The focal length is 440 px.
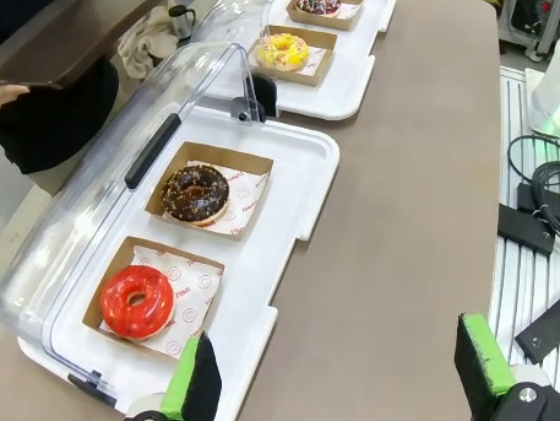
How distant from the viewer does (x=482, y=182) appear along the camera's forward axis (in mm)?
622

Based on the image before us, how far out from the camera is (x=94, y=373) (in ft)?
1.42

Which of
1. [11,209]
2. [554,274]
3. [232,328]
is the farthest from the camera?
[11,209]

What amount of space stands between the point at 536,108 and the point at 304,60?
1.854 feet

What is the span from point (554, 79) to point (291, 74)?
592 millimetres

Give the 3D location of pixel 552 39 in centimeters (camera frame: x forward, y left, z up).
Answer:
(204.5, -152.4, 95.8)

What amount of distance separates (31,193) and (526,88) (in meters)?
1.95

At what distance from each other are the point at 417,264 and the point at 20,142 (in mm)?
769

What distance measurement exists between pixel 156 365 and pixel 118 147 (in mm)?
247

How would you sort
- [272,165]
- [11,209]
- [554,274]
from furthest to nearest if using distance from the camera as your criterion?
[11,209]
[554,274]
[272,165]

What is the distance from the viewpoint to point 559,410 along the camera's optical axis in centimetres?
8.1

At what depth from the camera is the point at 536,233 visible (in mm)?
711

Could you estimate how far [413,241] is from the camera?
573 millimetres

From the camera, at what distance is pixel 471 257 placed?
1.817ft

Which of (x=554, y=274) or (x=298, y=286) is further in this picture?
(x=554, y=274)

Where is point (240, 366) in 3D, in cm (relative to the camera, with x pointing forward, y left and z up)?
(47.3, 4.4, -17.3)

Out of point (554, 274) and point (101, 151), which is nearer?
point (101, 151)

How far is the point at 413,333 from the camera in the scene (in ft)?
1.65

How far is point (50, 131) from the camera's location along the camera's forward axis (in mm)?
805

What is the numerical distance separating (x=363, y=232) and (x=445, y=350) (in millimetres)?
189

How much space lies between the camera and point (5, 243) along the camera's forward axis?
166.4 cm

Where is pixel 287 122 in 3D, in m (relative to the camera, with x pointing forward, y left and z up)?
(0.704, -0.011, 0.141)

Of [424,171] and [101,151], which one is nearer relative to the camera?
[101,151]
